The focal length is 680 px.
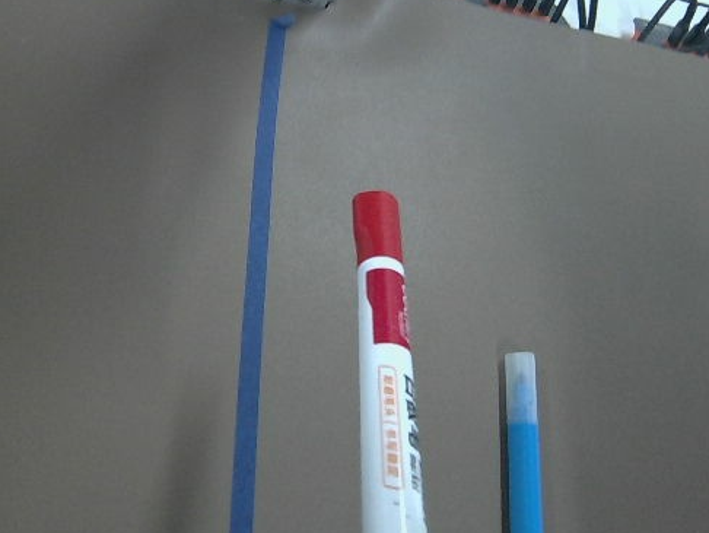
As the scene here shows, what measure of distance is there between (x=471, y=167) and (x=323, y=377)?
152 mm

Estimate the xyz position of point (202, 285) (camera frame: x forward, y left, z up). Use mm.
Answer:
(320, 72, -9)

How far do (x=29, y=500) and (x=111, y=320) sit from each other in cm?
7.8

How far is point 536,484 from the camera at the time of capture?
1.054ft

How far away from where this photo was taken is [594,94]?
0.437 meters

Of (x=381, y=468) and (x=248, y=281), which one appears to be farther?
(x=248, y=281)

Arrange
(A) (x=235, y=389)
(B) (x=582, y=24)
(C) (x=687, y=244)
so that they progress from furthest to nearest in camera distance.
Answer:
(B) (x=582, y=24) → (C) (x=687, y=244) → (A) (x=235, y=389)

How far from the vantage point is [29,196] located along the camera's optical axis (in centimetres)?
31.0

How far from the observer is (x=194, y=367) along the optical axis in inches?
12.05

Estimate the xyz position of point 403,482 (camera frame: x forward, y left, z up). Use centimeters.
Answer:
(16.0, -1.1, -5.0)

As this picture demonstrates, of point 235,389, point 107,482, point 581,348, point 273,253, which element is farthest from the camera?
point 581,348

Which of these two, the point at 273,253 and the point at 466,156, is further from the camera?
the point at 466,156

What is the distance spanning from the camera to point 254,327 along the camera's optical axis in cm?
32.0

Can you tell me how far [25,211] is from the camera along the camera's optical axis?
0.307 metres

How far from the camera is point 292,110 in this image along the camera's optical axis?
367mm

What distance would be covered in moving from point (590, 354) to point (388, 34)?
218 millimetres

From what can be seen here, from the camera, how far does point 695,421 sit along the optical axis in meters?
0.374

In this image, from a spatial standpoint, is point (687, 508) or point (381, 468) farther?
point (687, 508)

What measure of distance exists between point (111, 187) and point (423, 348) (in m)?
0.171

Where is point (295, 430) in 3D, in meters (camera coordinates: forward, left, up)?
(0.310, 0.027, -0.074)

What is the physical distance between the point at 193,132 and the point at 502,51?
206 millimetres

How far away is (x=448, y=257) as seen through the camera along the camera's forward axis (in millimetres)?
364

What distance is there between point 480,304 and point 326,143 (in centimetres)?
12.0
